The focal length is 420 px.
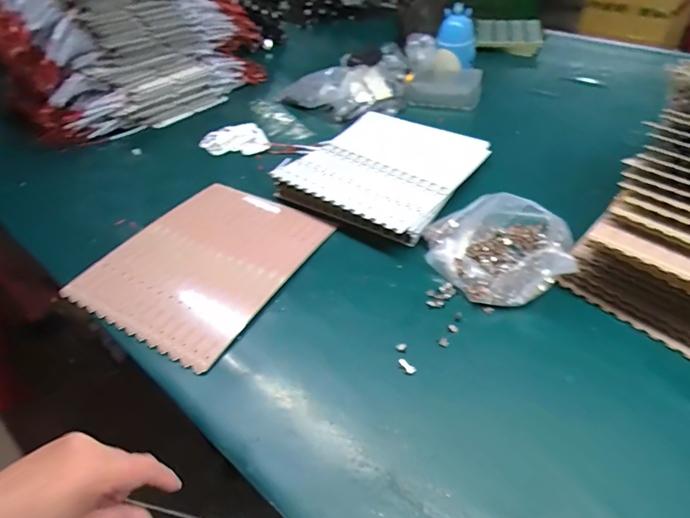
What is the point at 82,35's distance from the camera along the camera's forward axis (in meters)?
0.748

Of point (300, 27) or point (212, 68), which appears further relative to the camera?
point (300, 27)

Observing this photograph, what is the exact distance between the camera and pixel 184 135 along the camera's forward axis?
2.879ft

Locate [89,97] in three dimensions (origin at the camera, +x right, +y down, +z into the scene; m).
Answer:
(-0.501, -0.315, 0.823)

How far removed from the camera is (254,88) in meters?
1.064

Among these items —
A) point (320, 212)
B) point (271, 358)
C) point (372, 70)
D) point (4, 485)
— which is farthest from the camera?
point (372, 70)

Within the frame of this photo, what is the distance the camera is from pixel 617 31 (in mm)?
1979

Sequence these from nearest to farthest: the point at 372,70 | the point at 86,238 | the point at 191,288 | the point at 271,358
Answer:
the point at 271,358 < the point at 191,288 < the point at 372,70 < the point at 86,238

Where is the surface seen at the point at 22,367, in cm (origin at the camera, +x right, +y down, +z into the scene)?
(-85.0, 28.6, 110.7)

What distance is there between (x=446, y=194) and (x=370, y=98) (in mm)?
333

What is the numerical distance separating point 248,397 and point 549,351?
1.050 feet

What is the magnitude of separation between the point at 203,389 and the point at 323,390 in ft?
0.404

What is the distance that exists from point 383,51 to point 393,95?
0.211m

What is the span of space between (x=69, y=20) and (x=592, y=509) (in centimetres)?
100.8

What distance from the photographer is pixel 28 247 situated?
1.034 m

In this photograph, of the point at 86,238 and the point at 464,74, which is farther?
the point at 86,238

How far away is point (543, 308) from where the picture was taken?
494mm

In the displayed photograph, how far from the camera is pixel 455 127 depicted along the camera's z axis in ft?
2.742

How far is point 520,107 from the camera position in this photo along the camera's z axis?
2.814 ft

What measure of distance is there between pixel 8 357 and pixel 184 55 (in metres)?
0.880

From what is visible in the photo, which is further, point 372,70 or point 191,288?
point 372,70

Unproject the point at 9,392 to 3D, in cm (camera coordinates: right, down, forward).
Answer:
(-88.1, 35.0, 110.4)

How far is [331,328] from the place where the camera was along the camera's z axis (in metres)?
0.480
